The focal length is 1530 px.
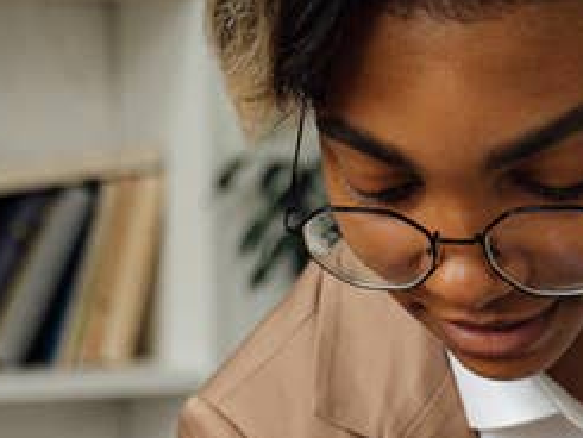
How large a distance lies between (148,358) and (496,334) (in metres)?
1.22

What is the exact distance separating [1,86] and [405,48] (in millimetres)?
1392

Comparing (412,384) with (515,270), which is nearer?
(515,270)

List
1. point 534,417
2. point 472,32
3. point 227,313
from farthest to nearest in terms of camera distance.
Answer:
point 227,313 > point 534,417 > point 472,32

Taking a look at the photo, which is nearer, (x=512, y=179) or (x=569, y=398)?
(x=512, y=179)

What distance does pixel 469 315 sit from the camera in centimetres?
81

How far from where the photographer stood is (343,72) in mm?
766

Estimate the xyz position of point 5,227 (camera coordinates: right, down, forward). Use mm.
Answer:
(-353, 10, 1904)

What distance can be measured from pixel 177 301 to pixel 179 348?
0.20 ft

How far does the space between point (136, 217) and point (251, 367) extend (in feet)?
3.16

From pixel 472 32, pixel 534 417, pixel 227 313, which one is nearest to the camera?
pixel 472 32

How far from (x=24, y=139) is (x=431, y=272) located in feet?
4.46

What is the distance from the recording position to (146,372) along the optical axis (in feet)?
6.17

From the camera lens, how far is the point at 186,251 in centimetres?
189

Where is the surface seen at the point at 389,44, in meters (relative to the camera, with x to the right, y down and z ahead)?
(0.05, -0.08, 0.74)

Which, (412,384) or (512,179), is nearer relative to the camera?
(512,179)

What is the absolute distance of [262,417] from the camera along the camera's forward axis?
0.97m

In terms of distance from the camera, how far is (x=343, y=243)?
925 millimetres

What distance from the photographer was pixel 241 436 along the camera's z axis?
967 mm

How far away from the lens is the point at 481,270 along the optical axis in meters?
0.78

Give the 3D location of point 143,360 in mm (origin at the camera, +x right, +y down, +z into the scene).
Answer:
(-191, 184, 1991)

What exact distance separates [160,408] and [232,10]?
1.22m

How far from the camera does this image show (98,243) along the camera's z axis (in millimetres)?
1934
